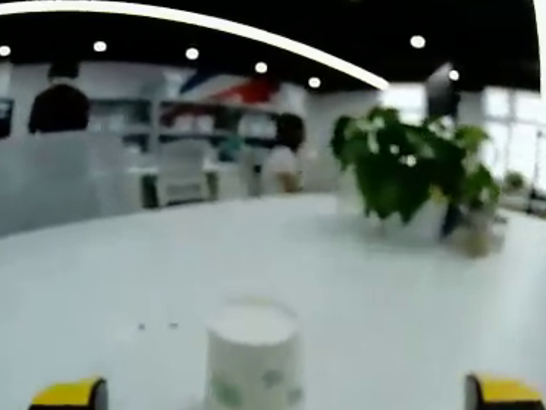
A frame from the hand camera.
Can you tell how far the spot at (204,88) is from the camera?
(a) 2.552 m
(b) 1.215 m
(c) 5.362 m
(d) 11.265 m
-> (c)
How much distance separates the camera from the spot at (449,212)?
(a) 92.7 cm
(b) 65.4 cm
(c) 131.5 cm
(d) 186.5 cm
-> (b)
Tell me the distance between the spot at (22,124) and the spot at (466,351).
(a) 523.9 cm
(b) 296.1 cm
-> (a)
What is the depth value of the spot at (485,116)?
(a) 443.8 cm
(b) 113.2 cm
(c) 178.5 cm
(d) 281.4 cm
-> (a)
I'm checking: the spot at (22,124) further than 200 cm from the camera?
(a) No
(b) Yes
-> (b)
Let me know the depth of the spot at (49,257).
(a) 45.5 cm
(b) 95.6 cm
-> (a)
